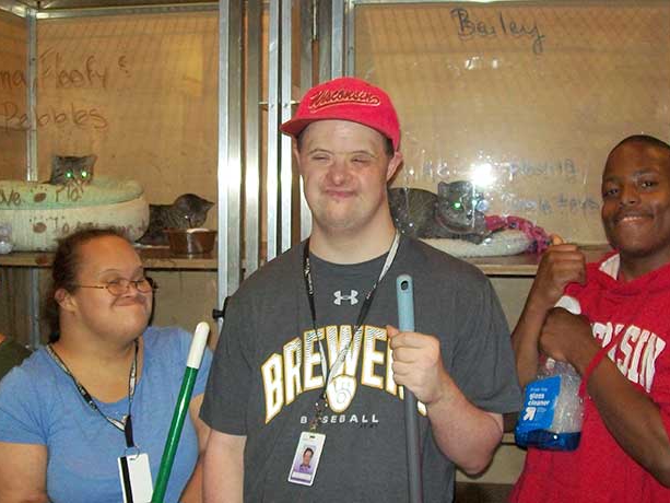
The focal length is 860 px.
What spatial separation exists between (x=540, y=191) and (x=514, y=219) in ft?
0.42

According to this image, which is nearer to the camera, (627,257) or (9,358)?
(627,257)

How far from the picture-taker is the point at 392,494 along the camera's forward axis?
1.57 meters

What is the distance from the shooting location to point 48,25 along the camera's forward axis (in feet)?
10.3

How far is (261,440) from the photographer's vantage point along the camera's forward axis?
5.44 ft

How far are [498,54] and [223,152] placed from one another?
96 centimetres

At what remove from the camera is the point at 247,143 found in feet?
8.71

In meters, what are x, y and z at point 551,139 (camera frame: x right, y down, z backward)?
(0.71, -0.37, -2.84)

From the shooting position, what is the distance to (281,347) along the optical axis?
1669mm

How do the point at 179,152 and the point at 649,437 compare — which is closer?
the point at 649,437

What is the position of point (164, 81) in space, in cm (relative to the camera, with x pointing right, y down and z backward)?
(-61, -61, -306)

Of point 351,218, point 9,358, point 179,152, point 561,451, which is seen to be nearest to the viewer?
point 351,218

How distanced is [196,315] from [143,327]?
1.19 metres

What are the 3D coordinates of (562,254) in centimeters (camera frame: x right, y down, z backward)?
(53, 1, -203)

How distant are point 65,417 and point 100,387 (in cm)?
11

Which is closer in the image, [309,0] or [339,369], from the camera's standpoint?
[339,369]

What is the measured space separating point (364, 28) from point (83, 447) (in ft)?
5.17

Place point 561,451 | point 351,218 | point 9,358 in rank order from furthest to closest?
point 9,358 → point 561,451 → point 351,218

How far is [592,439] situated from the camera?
1.94m

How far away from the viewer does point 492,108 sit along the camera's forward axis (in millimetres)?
2851

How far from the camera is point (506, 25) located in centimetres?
280

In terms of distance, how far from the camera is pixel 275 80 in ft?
8.41

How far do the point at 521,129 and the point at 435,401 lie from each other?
1569 mm
